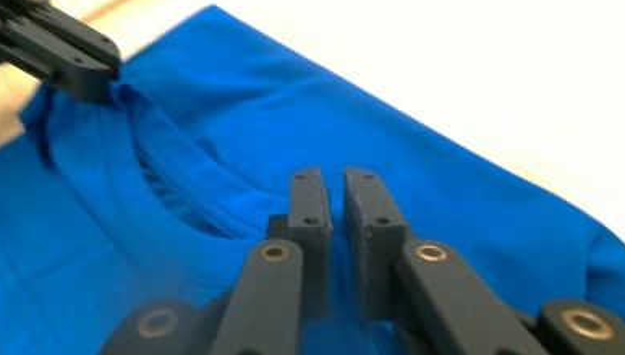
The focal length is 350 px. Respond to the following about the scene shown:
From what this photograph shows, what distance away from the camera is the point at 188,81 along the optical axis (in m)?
0.219

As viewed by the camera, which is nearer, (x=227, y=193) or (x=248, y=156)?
(x=227, y=193)

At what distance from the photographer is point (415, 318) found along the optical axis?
0.068 metres

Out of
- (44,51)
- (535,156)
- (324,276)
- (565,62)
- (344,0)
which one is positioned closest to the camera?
(324,276)

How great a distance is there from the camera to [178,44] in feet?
0.809

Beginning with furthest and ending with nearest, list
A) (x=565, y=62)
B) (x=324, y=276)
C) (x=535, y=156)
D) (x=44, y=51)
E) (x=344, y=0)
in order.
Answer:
(x=344, y=0)
(x=565, y=62)
(x=535, y=156)
(x=44, y=51)
(x=324, y=276)

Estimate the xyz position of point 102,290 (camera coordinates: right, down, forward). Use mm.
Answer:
(-89, 48, 147)

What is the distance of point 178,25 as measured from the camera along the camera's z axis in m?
0.260

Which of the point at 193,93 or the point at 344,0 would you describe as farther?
the point at 344,0

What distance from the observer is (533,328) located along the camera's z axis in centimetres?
5.7

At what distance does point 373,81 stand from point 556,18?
0.119 metres

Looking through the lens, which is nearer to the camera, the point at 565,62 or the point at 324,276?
the point at 324,276

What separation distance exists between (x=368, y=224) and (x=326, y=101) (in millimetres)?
132

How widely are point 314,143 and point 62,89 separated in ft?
0.392

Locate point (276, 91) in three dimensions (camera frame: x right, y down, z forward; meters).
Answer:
(-0.022, -0.051, 0.208)

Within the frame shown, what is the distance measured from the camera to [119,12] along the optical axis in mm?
311

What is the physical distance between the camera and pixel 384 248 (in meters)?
0.077

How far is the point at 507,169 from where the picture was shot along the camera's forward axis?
160 millimetres

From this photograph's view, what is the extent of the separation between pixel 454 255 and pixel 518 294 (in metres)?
0.046

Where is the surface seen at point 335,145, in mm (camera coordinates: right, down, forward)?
(12, -17, 180)

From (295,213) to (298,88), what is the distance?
0.452ft

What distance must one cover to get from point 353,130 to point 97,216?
0.447 ft

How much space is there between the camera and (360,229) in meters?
0.083
